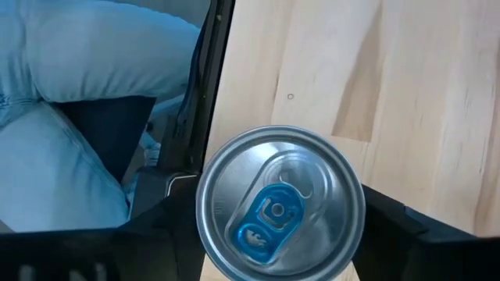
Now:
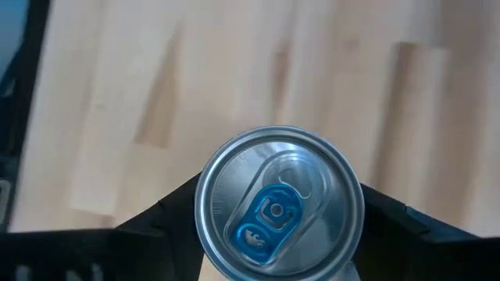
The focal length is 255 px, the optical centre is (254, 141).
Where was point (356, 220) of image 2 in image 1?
on the gripper
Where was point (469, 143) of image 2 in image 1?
out of view
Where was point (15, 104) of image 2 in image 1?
[202, 89]
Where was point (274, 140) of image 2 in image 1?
moved
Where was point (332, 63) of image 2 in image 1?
out of view
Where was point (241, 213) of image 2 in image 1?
moved
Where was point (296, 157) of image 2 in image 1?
moved
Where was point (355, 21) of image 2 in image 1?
out of view
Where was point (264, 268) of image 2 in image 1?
moved
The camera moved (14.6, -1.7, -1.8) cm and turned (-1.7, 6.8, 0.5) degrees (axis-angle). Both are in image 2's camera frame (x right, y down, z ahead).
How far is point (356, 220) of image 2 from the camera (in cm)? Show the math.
In image 1: it moves with the camera, so can't triangulate
Estimated depth ≈ 7.2 cm
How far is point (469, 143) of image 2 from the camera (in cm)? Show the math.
In image 1: out of view, so can't triangulate
Estimated depth ≈ 21.8 cm
